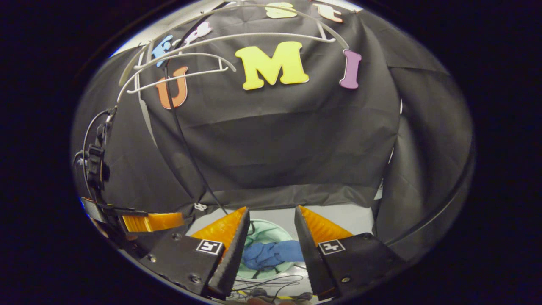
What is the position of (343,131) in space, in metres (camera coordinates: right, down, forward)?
(0.423, -0.166, 0.714)

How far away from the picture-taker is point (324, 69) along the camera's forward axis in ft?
1.704

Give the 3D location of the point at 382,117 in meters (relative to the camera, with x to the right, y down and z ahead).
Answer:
(0.640, -0.253, 0.556)

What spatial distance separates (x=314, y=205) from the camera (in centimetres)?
113.1

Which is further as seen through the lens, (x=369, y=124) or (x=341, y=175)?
(x=341, y=175)

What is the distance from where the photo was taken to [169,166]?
74.0cm

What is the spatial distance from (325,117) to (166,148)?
98.9cm

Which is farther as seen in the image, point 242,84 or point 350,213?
point 350,213

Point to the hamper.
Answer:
(266, 231)

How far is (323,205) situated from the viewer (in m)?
1.107

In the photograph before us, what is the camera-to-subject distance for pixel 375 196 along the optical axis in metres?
0.794

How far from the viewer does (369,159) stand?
28.64 inches

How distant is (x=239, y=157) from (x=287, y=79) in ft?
2.023

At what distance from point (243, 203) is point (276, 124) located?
2.831 feet

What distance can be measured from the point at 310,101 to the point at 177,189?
119.6cm

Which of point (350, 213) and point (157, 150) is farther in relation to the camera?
point (350, 213)

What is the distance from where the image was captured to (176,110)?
0.658 meters

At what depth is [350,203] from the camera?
1.005m
